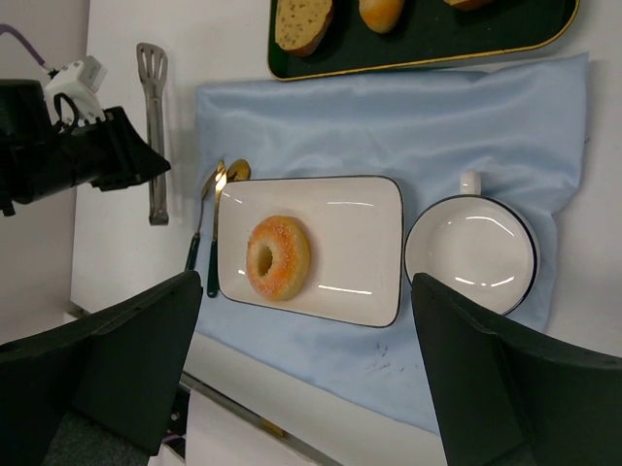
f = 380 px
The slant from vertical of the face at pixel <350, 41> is 88°.
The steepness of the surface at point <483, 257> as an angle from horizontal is 13°.
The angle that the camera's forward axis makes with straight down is 34°.
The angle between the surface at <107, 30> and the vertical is 90°.
